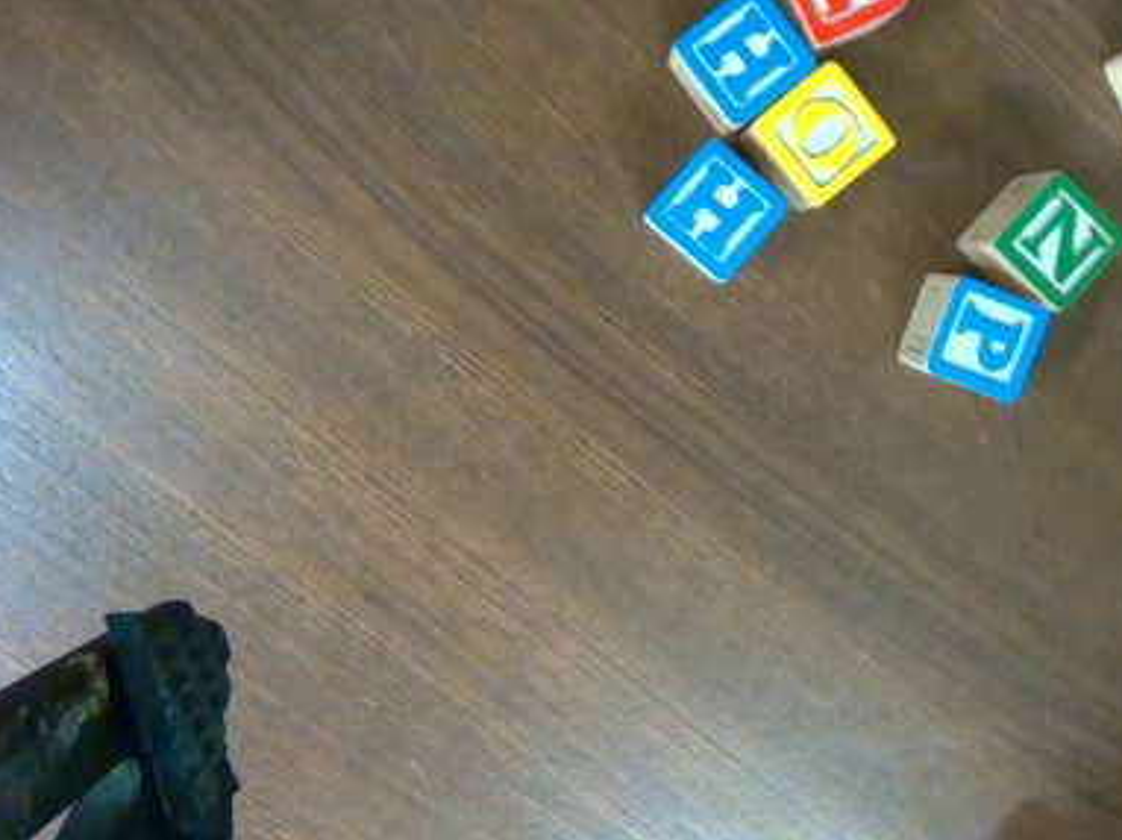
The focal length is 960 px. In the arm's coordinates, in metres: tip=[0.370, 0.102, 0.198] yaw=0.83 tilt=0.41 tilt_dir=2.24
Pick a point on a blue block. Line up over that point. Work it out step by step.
Blue block: pixel (715, 212)
Going straight down, the gripper lands at: (647, 392)
Gap right in the picture ≈ 0.019 m
Gap up in the picture ≈ 0.055 m
Picture right, in the arm's axes = (cos(yaw), sin(yaw)) = (cos(0.83), sin(0.83)) = (0.675, 0.738)
Picture up, in the arm's axes = (-sin(yaw), cos(yaw)) = (-0.738, 0.675)
Move = gap right × picture right + gap up × picture up = 0.019 × (0.675, 0.738) + 0.055 × (-0.738, 0.675) = (-0.028, 0.051) m
New position = tip + move = (0.370, 0.102) + (-0.028, 0.051) = (0.342, 0.153) m
Distance to move = √((-0.028)² + 0.051²) = 0.058 m
Lined up before moving (within 0.02 m)? 0.058 ≥ 0.02, so no
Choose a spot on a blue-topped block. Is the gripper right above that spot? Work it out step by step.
Blue-topped block: pixel (741, 60)
Going straight down, the gripper lands at: (647, 392)
Gap right in the picture ≈ 0.026 m
Gap up in the picture ≈ 0.098 m
Picture right, in the arm's axes = (cos(yaw), sin(yaw)) = (cos(0.83), sin(0.83)) = (0.675, 0.738)
Picture up, in the arm's axes = (-sin(yaw), cos(yaw)) = (-0.738, 0.675)
Move = gap right × picture right + gap up × picture up = 0.026 × (0.675, 0.738) + 0.098 × (-0.738, 0.675) = (-0.055, 0.085) m
New position = tip + move = (0.370, 0.102) + (-0.055, 0.085) = (0.315, 0.187) m
Distance to move = √((-0.055)² + 0.085²) = 0.101 m
Lined up (within 0.02 m)? 0.101 ≥ 0.02, so no
